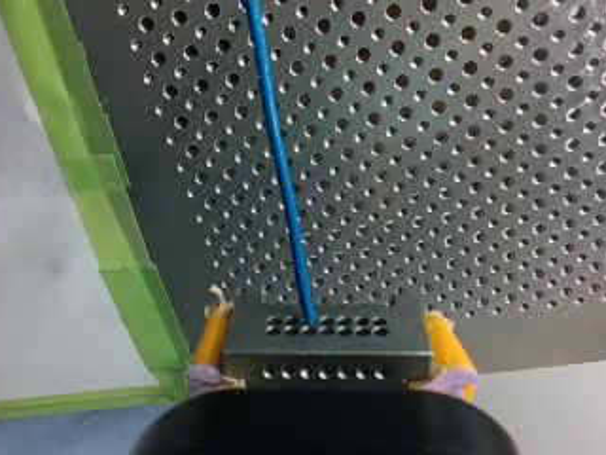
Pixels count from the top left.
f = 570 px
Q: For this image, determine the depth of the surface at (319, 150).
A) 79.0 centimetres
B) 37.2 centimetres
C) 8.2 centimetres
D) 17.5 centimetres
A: B)
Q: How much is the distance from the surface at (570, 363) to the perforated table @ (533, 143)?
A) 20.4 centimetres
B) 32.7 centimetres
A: A)
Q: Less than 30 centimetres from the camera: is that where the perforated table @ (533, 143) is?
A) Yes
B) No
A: B)
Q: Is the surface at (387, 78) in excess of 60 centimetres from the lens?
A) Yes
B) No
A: B)
